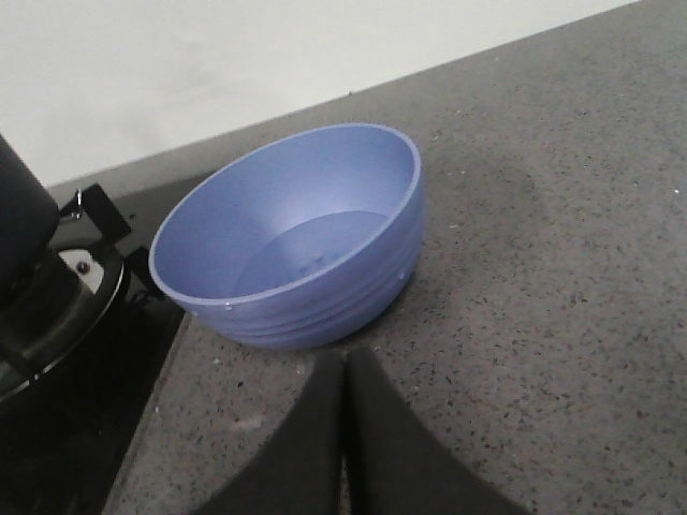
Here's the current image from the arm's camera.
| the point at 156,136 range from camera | 60.0 cm |
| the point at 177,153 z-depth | 58.5 cm |
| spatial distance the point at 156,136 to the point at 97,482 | 42.7 cm |
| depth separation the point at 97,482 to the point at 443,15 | 25.0 cm |
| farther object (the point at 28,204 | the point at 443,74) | The point at 443,74 |
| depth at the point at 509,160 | 36.0 cm |
